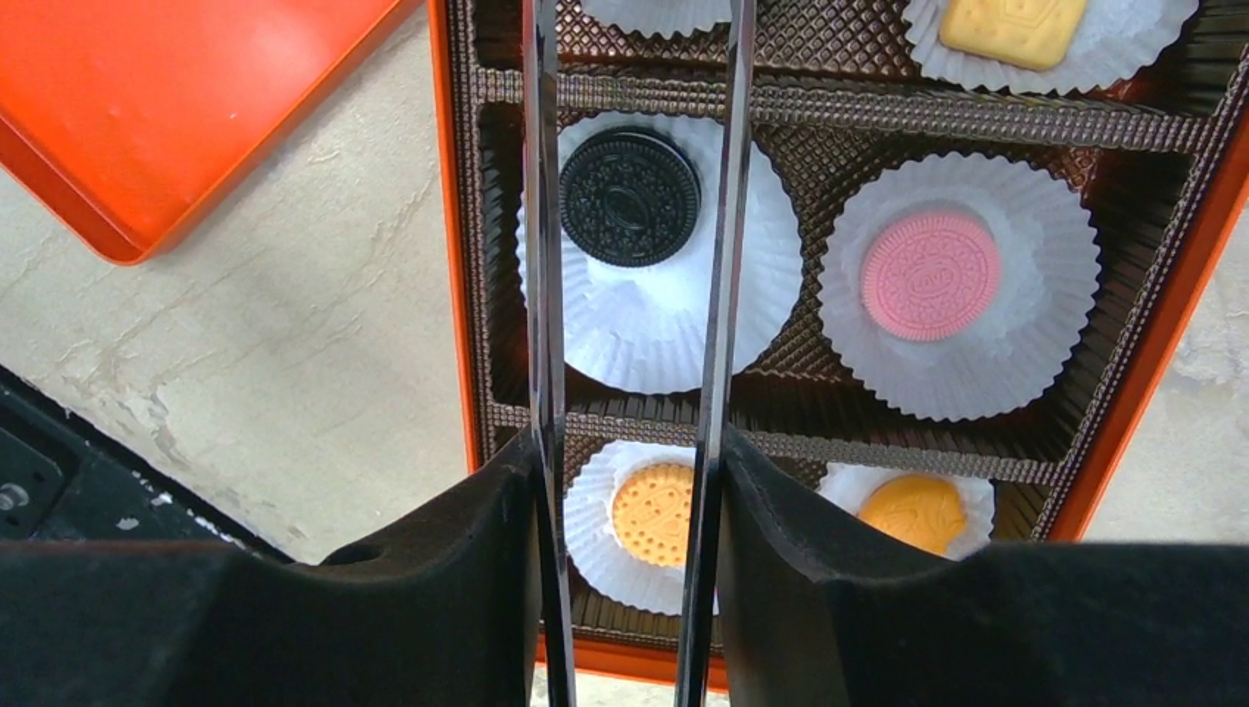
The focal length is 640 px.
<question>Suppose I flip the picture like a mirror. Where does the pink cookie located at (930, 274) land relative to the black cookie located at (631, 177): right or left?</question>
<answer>left</answer>
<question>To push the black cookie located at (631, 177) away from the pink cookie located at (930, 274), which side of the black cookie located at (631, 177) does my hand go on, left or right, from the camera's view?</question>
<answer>right</answer>
